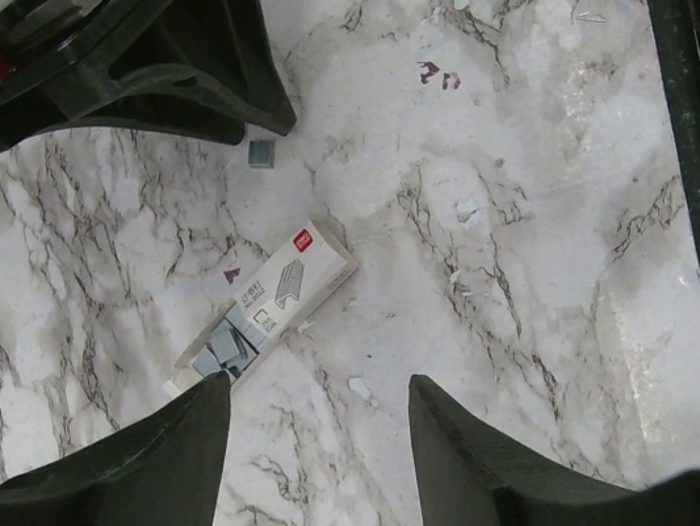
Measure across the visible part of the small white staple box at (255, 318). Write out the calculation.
Actual size ≈ 3.0 cm
Opposite edges: (234, 297), (278, 342)
Apparent size = sqrt((278 - 234)^2 + (342 - 297)^2) = 63 px
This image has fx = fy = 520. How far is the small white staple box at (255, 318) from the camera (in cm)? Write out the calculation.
Distance = focal length * actual size / apparent size = 520 * 3.0 / 63 = 24.8 cm
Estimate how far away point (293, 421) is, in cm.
26.0
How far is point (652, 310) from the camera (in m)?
0.218
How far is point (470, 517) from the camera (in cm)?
7.9
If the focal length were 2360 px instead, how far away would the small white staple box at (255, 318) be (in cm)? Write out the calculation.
Distance = focal length * actual size / apparent size = 2360 * 3.0 / 63 = 112.4 cm
